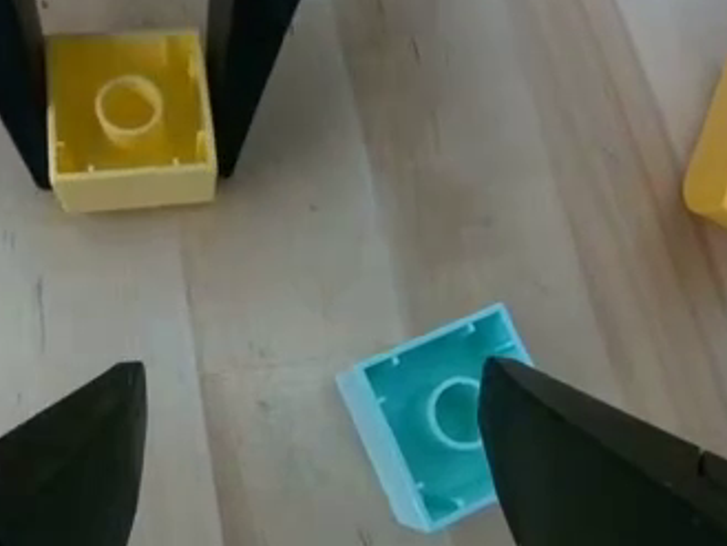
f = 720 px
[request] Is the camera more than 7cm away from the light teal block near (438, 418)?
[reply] yes
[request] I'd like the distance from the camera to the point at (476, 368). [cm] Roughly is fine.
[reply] 14cm
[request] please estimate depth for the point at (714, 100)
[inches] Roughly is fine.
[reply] 7in
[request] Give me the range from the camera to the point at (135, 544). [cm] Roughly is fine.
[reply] 14cm
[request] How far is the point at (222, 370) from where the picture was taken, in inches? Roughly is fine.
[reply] 6in
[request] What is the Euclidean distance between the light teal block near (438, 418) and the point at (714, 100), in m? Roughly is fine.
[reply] 0.11m
